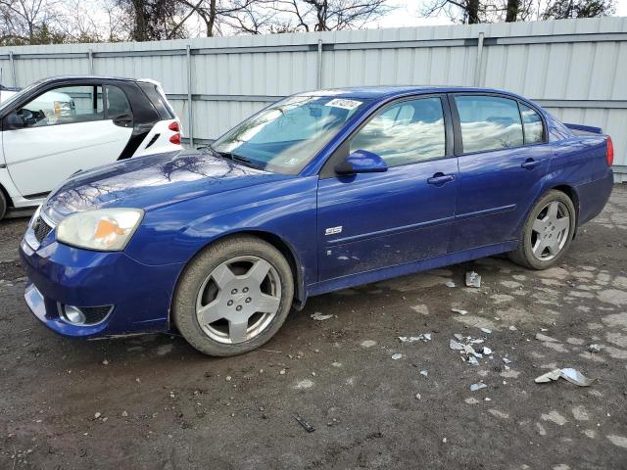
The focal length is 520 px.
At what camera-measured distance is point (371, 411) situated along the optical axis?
2555 mm

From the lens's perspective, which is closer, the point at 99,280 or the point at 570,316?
the point at 99,280

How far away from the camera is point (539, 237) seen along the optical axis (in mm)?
4480

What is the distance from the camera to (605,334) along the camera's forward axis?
339 cm

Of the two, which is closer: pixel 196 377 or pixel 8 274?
pixel 196 377

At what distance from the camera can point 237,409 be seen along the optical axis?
2.57 meters

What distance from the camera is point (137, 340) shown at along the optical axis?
3.26m

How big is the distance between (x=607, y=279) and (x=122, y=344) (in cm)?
388

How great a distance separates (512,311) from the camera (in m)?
3.74

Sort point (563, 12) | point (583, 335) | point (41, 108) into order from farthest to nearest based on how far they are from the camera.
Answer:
point (563, 12) → point (41, 108) → point (583, 335)

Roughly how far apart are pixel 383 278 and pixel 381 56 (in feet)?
22.8

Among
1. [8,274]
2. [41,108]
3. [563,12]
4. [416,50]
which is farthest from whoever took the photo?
[563,12]

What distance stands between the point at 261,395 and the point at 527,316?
2047 millimetres

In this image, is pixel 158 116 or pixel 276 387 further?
pixel 158 116

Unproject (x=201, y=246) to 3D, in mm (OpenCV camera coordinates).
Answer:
(-602, 60, 2775)

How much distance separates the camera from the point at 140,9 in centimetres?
2370

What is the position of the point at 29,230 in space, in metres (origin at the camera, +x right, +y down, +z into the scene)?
(-1.75, -0.03, 3.19)

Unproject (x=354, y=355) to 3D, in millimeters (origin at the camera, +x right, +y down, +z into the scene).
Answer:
(243, 723, 3092)

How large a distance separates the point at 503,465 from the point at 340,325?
58.6 inches

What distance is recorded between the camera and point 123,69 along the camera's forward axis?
39.5ft

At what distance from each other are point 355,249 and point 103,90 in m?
4.46

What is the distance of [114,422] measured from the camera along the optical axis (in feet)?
8.11

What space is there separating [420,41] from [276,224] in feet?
24.0
